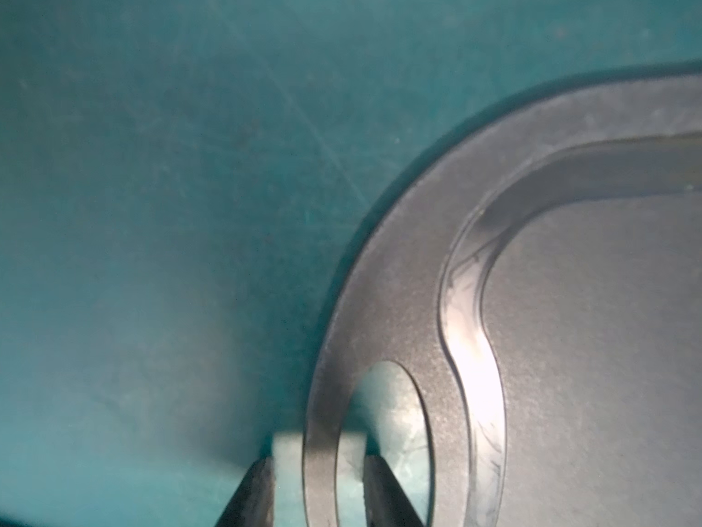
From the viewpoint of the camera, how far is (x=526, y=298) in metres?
0.074

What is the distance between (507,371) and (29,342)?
0.400 ft

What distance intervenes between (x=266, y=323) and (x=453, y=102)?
0.058m

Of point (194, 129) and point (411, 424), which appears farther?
point (411, 424)

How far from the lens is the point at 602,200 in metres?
0.069

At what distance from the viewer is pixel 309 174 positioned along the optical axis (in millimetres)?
63

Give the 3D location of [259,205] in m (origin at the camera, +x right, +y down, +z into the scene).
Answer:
(-0.020, -0.011, 0.065)

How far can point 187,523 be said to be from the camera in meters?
0.093

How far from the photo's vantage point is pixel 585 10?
0.059 m

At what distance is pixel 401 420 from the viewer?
8.2 cm

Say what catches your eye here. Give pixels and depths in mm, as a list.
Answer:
- black grooved-rim rounded-rectangle cutting board (599,370): 80 mm

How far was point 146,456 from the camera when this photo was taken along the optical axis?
83 millimetres

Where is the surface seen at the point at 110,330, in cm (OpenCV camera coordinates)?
(-6.1, 1.6, 7.1)

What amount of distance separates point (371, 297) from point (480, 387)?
0.036 m

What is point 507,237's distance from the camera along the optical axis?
70 mm

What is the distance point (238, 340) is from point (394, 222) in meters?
0.046
